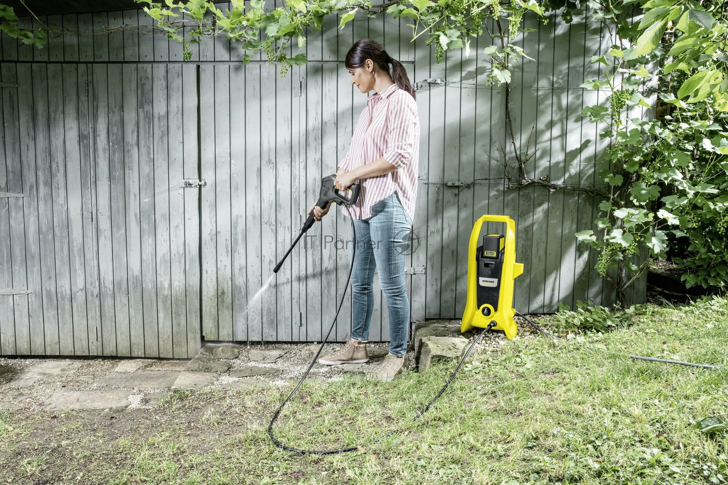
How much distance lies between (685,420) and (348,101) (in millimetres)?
2477

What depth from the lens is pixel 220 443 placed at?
77.6 inches

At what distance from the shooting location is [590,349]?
2.52 metres

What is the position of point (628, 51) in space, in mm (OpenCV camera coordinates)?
(1518, -1101, 2771)

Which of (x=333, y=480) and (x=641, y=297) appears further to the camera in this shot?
(x=641, y=297)

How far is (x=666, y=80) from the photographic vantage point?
124 inches

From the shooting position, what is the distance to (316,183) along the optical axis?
323cm

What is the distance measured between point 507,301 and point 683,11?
187cm

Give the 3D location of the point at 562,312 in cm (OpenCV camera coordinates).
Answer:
(129, 45, 314)

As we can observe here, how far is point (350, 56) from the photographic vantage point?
239 centimetres

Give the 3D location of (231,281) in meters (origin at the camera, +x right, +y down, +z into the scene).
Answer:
(-0.90, 0.27, 3.29)

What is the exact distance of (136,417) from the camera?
229cm

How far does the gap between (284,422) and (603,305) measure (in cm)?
240

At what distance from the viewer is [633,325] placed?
2.86m

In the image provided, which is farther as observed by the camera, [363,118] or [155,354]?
[155,354]

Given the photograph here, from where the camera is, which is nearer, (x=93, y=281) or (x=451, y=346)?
(x=451, y=346)

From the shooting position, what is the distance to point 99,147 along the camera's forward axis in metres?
3.14

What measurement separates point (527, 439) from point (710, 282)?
221 cm

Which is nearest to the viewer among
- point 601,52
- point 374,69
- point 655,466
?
point 655,466

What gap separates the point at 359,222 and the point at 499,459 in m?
1.31

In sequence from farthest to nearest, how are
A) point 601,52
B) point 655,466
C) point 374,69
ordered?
1. point 601,52
2. point 374,69
3. point 655,466

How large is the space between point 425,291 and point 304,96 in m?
1.54

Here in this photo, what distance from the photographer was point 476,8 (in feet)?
8.67
